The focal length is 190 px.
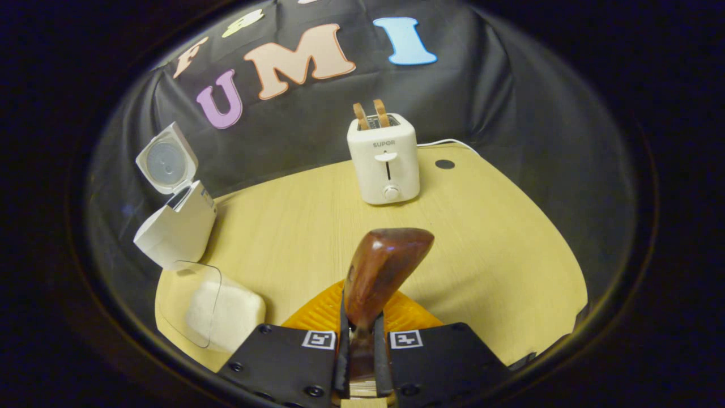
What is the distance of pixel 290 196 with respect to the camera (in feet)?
1.62

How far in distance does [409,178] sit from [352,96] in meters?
0.42

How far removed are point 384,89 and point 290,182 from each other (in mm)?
476

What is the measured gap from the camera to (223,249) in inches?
14.50

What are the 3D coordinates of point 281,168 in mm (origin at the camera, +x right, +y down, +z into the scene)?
(-345, -195, 706)

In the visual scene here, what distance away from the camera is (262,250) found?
1.145 ft

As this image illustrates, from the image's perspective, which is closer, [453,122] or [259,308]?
[259,308]

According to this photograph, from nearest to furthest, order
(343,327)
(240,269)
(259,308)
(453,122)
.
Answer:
(343,327)
(259,308)
(240,269)
(453,122)

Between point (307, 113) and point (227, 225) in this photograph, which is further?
point (307, 113)

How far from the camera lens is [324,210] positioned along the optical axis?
414 millimetres

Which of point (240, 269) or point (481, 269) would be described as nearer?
point (481, 269)

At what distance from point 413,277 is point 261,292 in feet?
0.88

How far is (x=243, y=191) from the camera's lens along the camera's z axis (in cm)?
59.6

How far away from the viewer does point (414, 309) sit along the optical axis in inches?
3.74

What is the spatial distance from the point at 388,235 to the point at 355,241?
26.0 cm

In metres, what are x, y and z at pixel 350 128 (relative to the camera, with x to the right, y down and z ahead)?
(-0.026, -0.197, 0.362)

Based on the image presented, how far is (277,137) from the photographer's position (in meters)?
0.61

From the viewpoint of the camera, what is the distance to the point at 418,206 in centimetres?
36.3

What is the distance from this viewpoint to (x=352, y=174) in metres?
0.51

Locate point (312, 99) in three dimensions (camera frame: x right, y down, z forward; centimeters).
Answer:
(-17.7, -43.6, 51.5)

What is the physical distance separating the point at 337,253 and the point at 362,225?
0.08 metres

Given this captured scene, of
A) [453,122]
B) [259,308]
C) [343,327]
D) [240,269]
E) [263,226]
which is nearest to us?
[343,327]

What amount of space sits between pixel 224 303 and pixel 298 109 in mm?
696
